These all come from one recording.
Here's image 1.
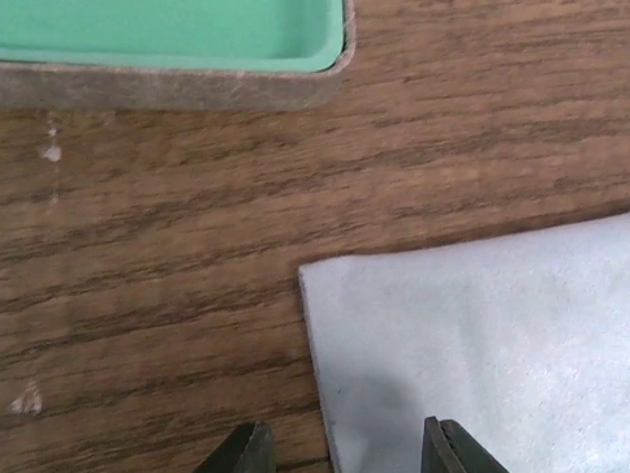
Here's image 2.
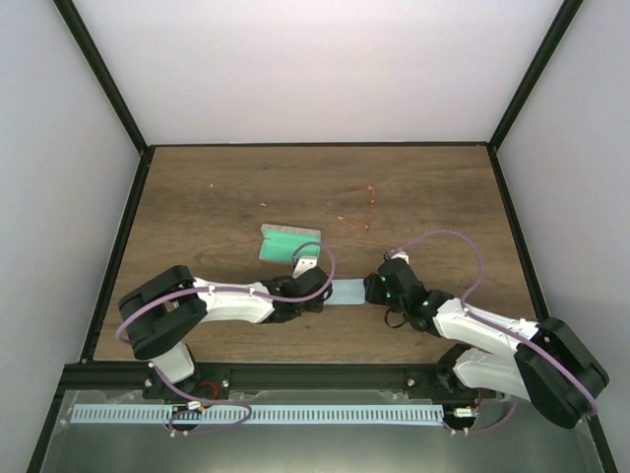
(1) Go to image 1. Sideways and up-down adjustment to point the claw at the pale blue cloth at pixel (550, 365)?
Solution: Translate 0.044 m to the right and 0.005 m up.
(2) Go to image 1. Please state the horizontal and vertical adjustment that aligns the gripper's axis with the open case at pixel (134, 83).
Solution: Move 0.038 m to the left and 0.063 m up to align with the open case at pixel (134, 83).
